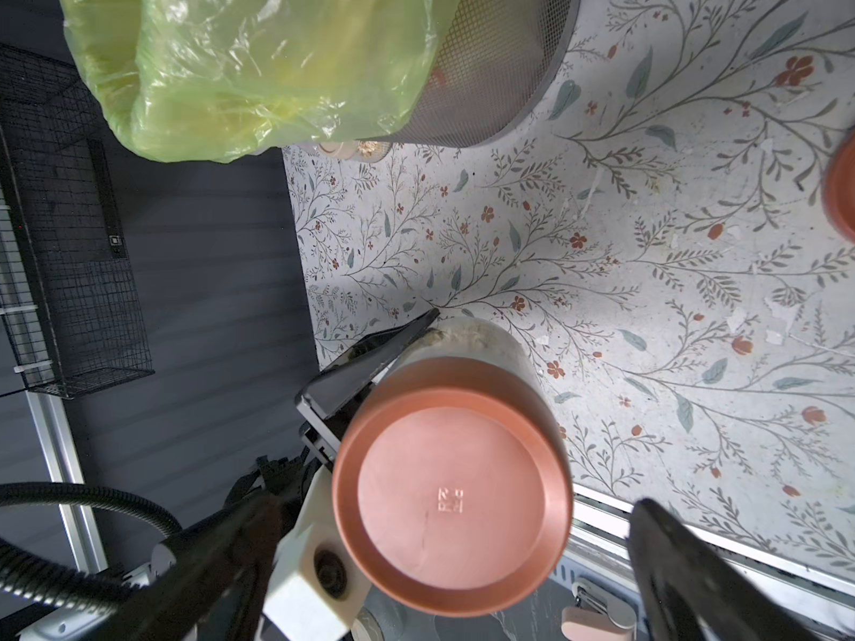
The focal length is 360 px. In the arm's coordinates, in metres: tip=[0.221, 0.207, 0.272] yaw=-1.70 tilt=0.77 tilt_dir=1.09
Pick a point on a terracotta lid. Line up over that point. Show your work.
Terracotta lid: pixel (452, 482)
Going straight down, the gripper lands at: (507, 477)
Gap right in the image ≈ -0.015 m
Gap up in the image ≈ -0.004 m
Image right, in the arm's axes = (cos(yaw), sin(yaw)) = (cos(-1.70), sin(-1.70)) = (-0.129, -0.992)
Image up, in the arm's axes = (-sin(yaw), cos(yaw)) = (0.992, -0.129)
Move = gap right · image right + gap up · image up = -0.015 · (-0.129, -0.992) + (-0.004) · (0.992, -0.129) = (-0.002, 0.015) m
New position = tip + move = (0.221, 0.207) + (-0.002, 0.015) = (0.219, 0.222) m
Distance to move = √((-0.002)² + 0.015²) = 0.015 m
Already lined up (within 0.02 m)? 0.015 < 0.02, so yes
